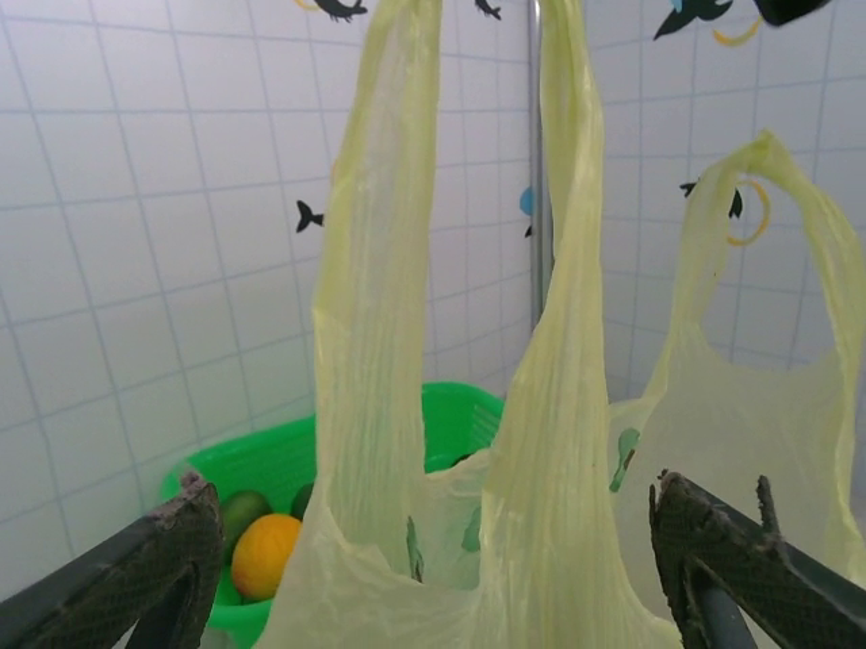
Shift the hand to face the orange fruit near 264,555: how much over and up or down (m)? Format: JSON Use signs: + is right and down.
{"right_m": -0.148, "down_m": 0.315}
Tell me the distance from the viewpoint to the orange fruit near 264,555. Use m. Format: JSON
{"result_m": 0.460}
